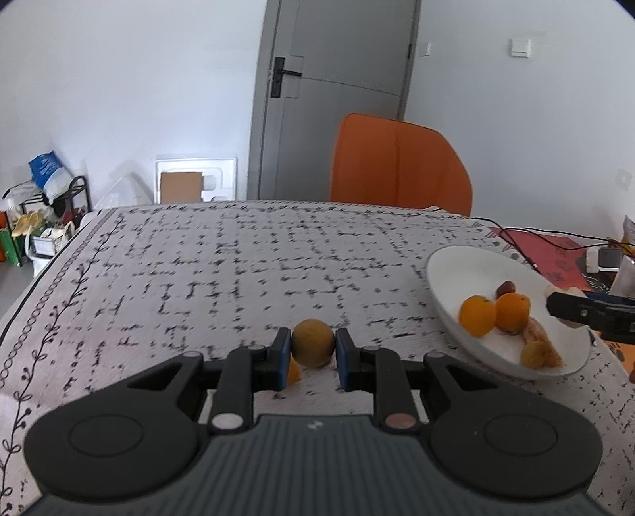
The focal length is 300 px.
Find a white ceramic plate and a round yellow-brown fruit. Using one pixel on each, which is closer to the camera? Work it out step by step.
White ceramic plate: at (449, 270), depth: about 29.4 cm
Round yellow-brown fruit: at (312, 348), depth: about 13.3 cm
Comparison: 13.3 < 29.4
Answer: round yellow-brown fruit
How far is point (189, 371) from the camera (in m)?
0.080
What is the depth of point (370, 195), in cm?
71.4
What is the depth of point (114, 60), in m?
1.009
